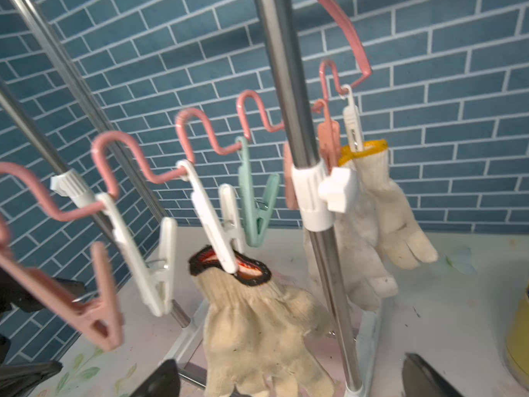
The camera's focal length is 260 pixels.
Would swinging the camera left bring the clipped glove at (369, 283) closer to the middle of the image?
no
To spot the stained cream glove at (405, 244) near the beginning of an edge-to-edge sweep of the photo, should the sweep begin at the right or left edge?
right
